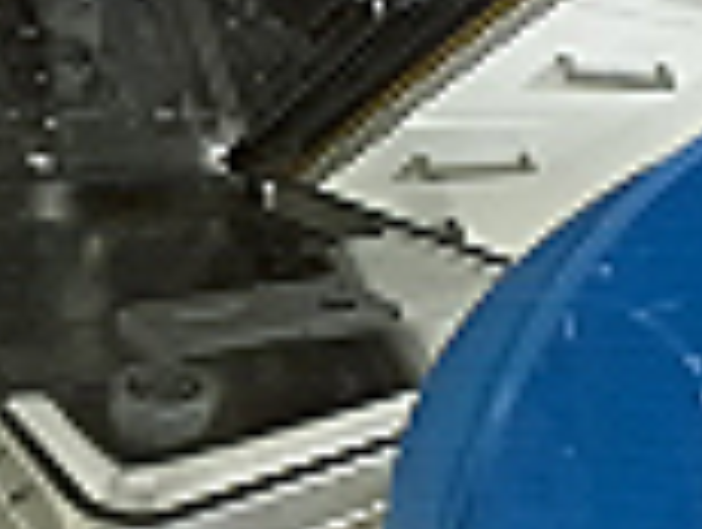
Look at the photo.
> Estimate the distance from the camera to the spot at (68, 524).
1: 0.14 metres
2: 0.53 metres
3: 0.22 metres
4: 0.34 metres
4
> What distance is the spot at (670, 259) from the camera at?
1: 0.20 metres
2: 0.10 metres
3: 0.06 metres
1
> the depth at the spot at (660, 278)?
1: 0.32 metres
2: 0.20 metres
2
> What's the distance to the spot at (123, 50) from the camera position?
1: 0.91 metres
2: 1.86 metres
1
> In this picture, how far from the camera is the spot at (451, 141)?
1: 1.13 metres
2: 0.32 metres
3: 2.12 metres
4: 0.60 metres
1
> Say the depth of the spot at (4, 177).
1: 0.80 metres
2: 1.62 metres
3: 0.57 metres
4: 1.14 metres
1
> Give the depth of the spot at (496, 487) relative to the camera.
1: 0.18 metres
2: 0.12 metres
1
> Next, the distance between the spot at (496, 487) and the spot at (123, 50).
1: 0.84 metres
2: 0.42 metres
1
